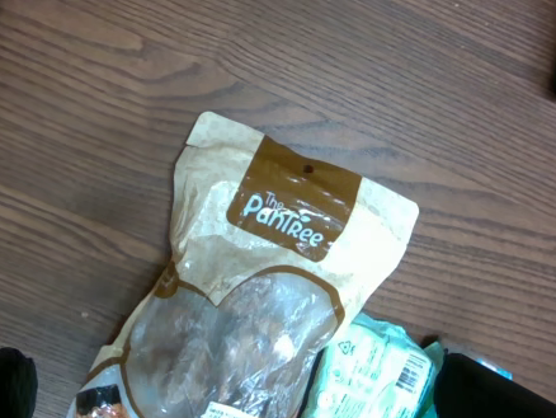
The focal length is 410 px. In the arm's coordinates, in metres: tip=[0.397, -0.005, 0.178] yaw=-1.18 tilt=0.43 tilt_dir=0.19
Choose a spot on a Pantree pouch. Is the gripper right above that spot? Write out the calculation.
Pantree pouch: pixel (288, 230)
Going straight down, the gripper lands at: (204, 275)
Gap right in the image ~ 0.052 m
Gap up in the image ~ 0.026 m
Image right, in the arm's axes = (cos(yaw), sin(yaw)) = (cos(-1.18), sin(-1.18)) = (0.381, -0.925)
Image up, in the arm's axes = (-sin(yaw), cos(yaw)) = (0.925, 0.381)
Move = gap right * image right + gap up * image up = 0.052 * (0.381, -0.925) + 0.026 * (0.925, 0.381) = (0.044, -0.038) m
Goal = tip + move = (0.397, -0.005) + (0.044, -0.038) = (0.441, -0.043) m
Distance to move = sqrt(0.044**2 + (-0.038)**2) = 0.058 m
Lined up (within 0.02 m)? 0.058 >= 0.02, so no
